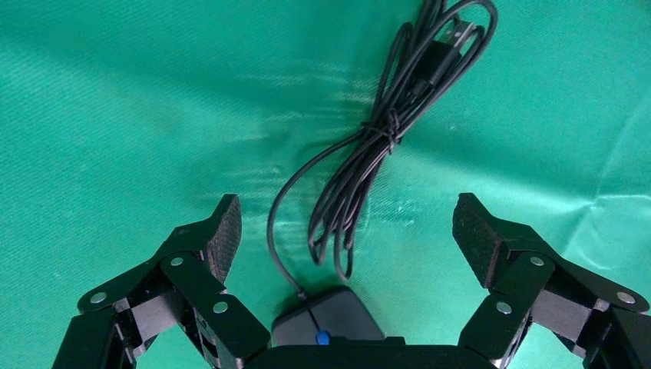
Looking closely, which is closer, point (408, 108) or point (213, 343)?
point (213, 343)

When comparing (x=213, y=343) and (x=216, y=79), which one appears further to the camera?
(x=216, y=79)

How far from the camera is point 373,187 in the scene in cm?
18.9

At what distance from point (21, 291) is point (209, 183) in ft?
0.35

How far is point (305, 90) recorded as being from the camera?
16.4 cm

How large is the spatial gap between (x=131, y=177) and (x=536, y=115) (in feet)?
0.74

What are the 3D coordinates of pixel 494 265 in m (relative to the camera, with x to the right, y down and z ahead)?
(0.058, 0.027, 0.116)

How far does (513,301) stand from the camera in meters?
0.08

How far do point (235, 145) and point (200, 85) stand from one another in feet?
0.10

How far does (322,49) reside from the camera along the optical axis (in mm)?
160

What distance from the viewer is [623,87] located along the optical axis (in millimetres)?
205

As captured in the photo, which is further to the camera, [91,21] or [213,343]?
[91,21]

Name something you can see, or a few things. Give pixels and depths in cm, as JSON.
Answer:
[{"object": "mouse", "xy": [328, 327], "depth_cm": 20.5}]

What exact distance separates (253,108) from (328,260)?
0.10 meters

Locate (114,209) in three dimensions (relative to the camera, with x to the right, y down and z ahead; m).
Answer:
(-0.104, 0.010, 0.162)

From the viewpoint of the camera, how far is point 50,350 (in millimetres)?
177

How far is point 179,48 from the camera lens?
0.15 metres

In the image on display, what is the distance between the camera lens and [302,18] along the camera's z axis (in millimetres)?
154
